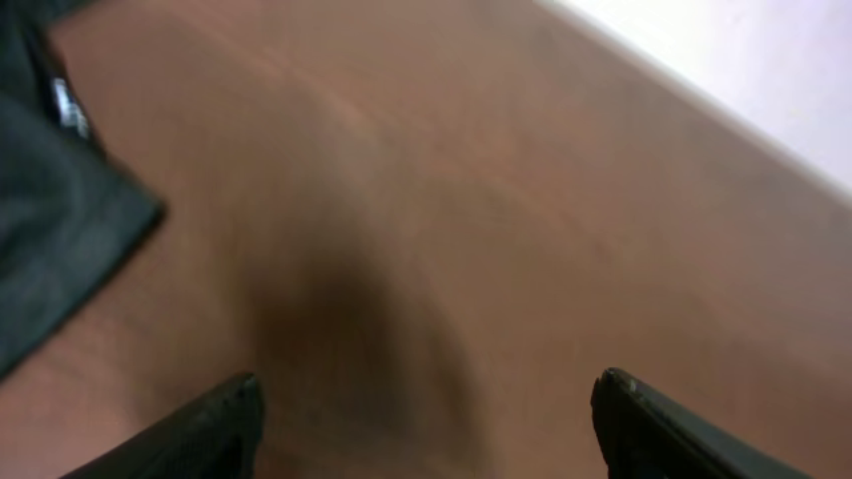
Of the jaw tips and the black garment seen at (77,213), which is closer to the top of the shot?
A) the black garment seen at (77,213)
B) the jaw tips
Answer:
A
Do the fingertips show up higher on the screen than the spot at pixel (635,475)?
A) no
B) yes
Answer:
B
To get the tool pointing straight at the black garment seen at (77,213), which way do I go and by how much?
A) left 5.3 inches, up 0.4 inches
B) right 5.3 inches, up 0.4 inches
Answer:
A
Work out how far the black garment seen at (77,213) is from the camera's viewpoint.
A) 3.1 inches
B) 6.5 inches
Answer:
B
